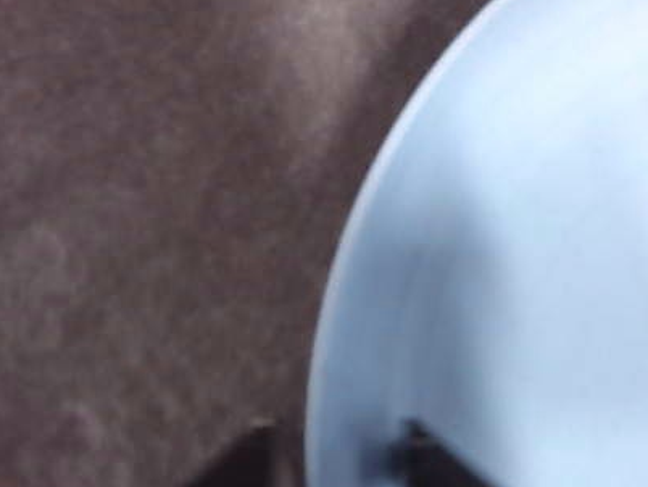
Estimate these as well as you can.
From where the picture was taken, the plate at 585,279 is about 147 mm away.
The estimated depth of the spot at pixel 564,33 from the camera is 142 mm.
Along the camera's viewing axis, the spot at pixel 191,47 is 150 mm out.
A string stretched from the spot at pixel 218,99 to the plate at 585,279 would measure 82 mm.
